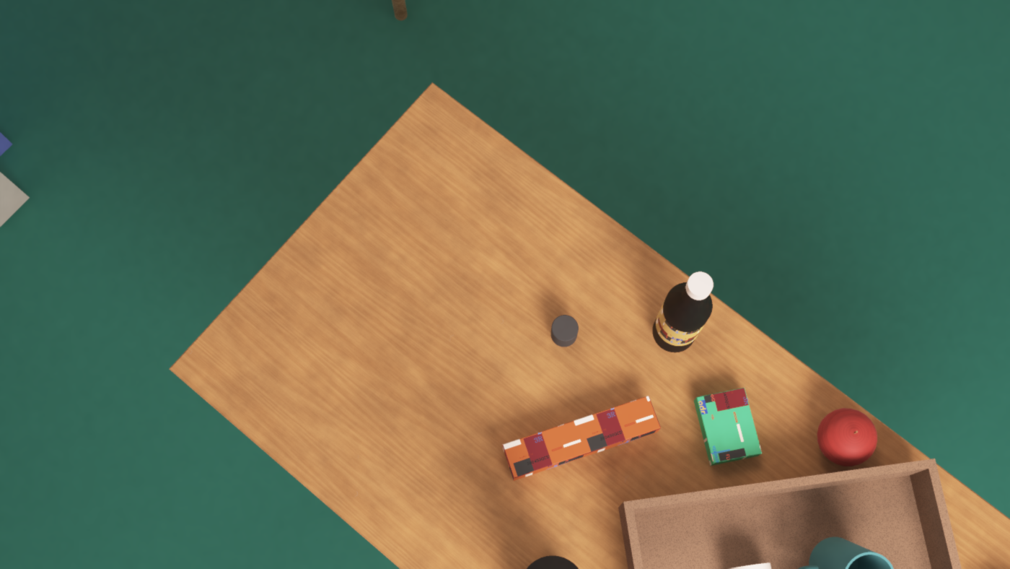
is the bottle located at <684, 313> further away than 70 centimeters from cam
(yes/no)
Yes
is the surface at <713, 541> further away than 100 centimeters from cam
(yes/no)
Yes
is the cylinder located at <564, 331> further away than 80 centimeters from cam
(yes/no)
Yes
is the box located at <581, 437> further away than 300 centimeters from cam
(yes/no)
No
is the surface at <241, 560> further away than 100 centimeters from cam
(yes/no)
Yes
